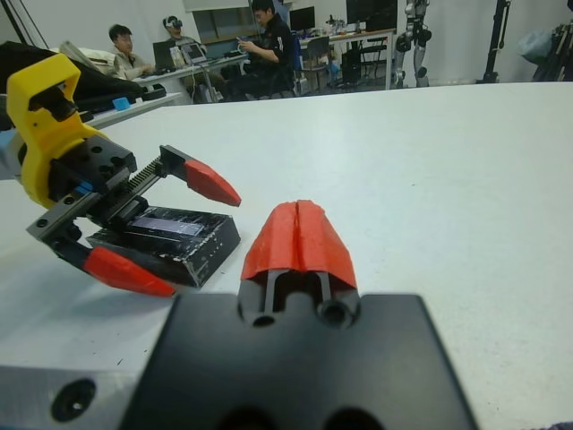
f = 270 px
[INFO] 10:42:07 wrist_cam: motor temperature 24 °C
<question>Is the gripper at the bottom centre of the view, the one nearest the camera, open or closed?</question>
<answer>It is closed, with its red fingertips pressed together.</answer>
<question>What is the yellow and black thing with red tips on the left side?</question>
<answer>A robot gripper</answer>
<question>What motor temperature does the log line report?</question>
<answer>The log line reports a motor temperature of 24 °C.</answer>
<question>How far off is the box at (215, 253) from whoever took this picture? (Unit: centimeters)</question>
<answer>20</answer>
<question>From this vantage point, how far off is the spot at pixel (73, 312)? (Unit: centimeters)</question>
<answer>18</answer>
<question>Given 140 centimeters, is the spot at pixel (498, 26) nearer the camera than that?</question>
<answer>no</answer>
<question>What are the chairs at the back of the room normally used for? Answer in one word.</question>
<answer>Sitting</answer>
